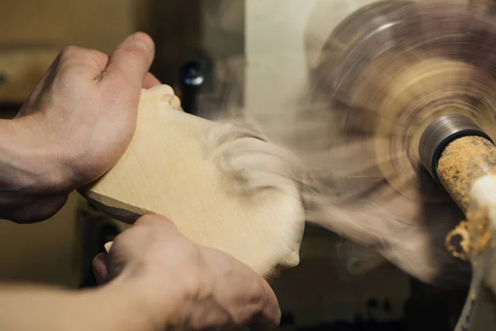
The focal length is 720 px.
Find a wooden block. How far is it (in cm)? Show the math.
Pixel: (199, 189)
Endpoints: (130, 145), (298, 251)
Span in pixels = sqrt((298 - 130)^2 + (251 - 145)^2) = 199 px
Physical span ≈ 18.0 cm
Depth = focal length * physical span / span in pixels = 720 * 18.0 / 199 = 65.1 cm
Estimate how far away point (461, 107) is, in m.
0.66
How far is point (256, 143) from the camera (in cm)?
68.7
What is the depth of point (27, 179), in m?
0.64
